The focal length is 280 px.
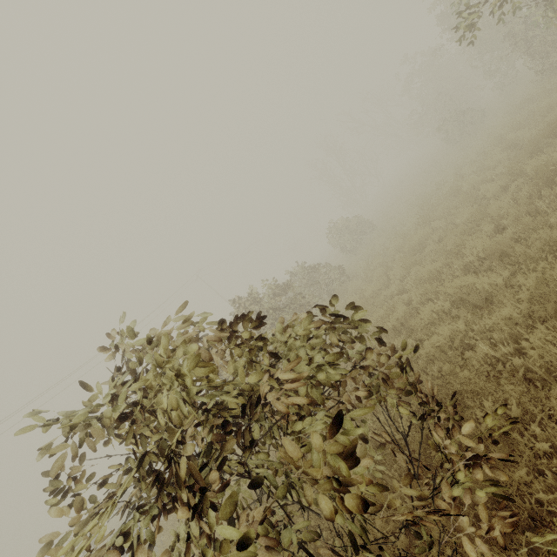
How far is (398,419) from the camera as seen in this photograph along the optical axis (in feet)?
14.0

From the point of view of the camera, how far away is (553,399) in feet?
8.31

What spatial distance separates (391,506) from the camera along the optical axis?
204 centimetres

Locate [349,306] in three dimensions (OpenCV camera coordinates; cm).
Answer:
(76, 30, 299)

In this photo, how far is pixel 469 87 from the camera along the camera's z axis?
22.2 metres

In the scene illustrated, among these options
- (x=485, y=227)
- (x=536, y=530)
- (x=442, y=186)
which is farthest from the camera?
(x=442, y=186)

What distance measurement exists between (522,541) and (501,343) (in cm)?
225

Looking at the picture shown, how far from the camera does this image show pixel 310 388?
2338 millimetres

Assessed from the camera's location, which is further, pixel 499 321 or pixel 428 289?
pixel 428 289

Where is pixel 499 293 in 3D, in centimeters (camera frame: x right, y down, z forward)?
(352, 24, 445)

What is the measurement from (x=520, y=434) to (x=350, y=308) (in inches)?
82.6

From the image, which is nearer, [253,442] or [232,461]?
[253,442]

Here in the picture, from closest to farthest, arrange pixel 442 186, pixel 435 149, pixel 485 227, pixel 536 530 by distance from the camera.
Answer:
pixel 536 530 < pixel 485 227 < pixel 442 186 < pixel 435 149

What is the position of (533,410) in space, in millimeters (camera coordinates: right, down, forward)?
(2569, 1331, 2811)

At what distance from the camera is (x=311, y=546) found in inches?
153

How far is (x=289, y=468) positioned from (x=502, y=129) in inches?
511

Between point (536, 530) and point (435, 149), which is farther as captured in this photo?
point (435, 149)

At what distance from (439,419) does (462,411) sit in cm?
220

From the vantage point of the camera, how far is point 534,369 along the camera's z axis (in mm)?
3113

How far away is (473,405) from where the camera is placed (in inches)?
124

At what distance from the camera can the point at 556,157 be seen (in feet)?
19.3

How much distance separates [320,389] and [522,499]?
189 centimetres
